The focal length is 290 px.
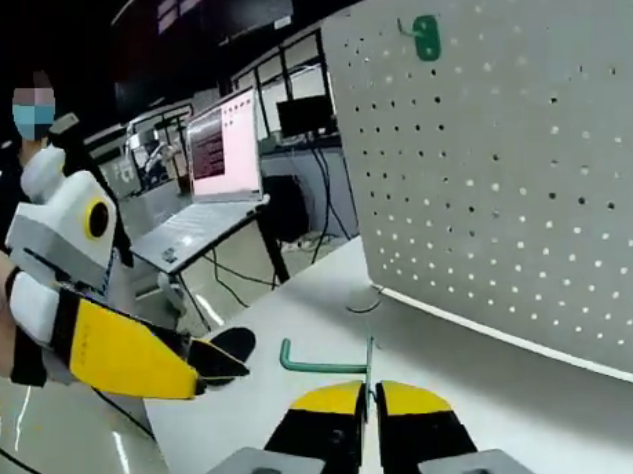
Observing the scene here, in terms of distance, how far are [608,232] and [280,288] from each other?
0.474 metres

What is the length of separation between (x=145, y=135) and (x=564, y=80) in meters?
5.755

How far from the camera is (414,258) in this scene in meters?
0.337

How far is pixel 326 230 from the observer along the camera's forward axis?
257.6 cm

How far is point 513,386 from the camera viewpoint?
21.1 centimetres

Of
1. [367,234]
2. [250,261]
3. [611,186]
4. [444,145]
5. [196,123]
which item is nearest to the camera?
[611,186]

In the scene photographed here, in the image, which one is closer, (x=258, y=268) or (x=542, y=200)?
(x=542, y=200)

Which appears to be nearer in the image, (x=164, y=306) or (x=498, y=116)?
(x=498, y=116)

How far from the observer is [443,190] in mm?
262

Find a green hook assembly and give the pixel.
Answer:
[323,367]

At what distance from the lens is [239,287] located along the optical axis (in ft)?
6.920

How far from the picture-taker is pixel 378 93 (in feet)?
0.885

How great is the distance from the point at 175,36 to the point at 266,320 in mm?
602

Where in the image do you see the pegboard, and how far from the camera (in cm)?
(571, 156), 14.7 cm

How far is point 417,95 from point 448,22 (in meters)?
0.079

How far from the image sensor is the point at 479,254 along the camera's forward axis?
25.6cm

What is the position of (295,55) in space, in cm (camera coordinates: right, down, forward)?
(-48.7, -313.0, 436.5)

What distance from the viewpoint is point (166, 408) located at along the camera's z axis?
30.4 centimetres

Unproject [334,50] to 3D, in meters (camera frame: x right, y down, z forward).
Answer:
(0.012, -0.216, 0.288)
